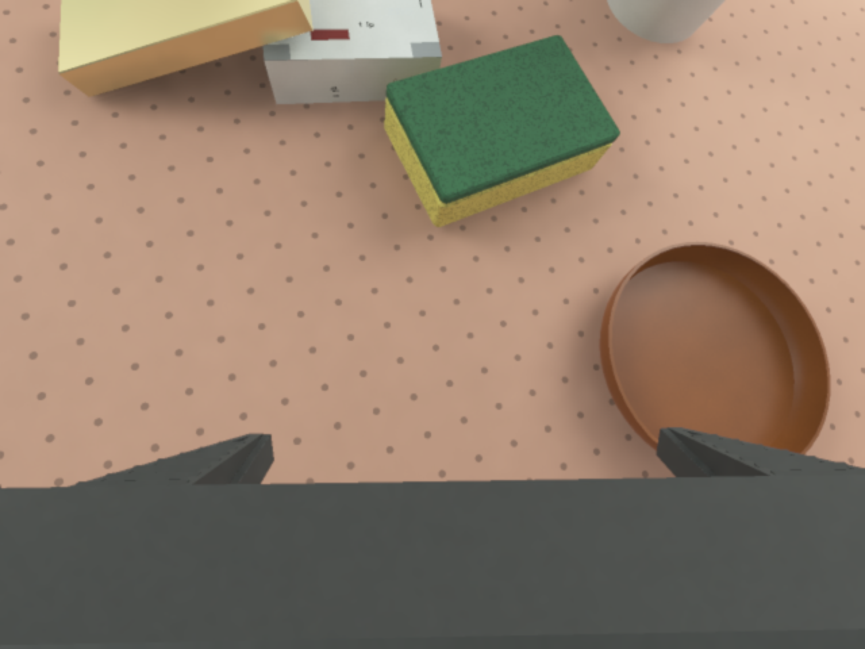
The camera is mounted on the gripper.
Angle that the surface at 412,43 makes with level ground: 0 deg
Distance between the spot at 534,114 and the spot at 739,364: 14 cm
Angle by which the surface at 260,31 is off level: 90 deg
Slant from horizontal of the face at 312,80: 90 deg
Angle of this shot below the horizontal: 74 deg
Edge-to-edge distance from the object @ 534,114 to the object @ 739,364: 5 cm
